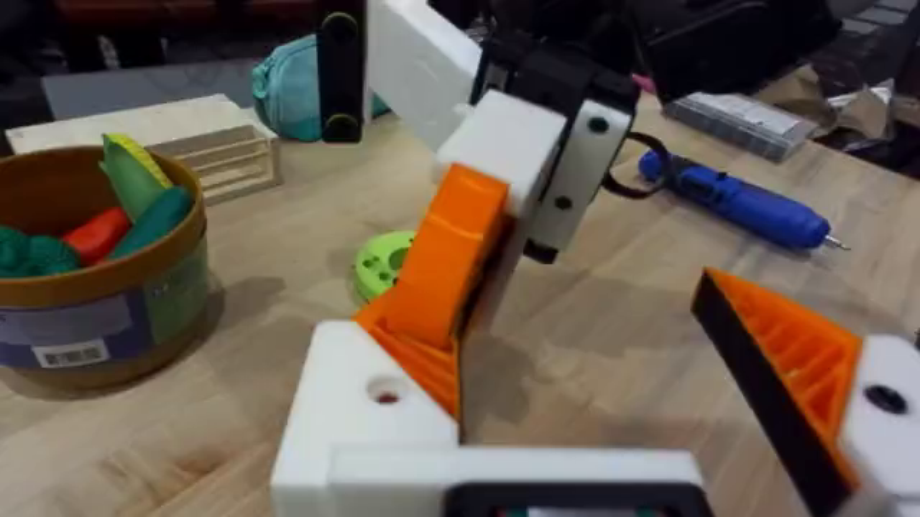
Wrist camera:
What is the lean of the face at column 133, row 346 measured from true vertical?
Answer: 5 deg.
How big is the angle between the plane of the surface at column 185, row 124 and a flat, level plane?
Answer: 1 deg.
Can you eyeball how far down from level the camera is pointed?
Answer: 38 deg.
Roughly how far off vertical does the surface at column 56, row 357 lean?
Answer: 3 deg.
